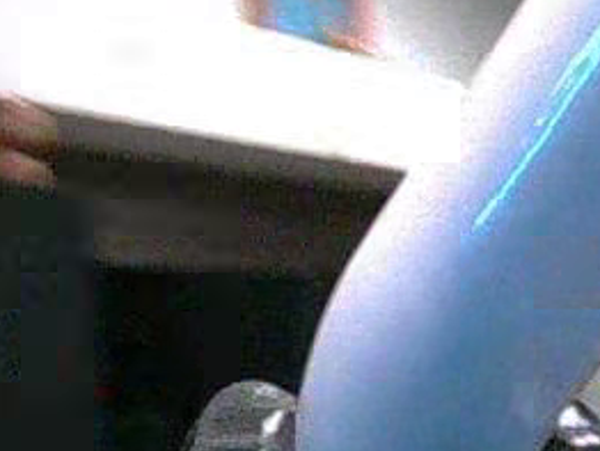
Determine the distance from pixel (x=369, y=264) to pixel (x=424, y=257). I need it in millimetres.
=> I'd say 6 mm.
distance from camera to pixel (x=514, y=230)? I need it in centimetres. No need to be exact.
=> I'd estimate 7 cm.
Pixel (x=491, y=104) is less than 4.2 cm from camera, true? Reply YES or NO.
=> NO
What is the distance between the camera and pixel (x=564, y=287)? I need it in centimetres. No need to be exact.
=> Pixel (x=564, y=287) sits about 7 cm away.
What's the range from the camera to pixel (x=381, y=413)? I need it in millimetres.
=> Its depth is about 72 mm.
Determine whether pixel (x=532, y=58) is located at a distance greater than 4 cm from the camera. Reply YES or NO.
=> YES
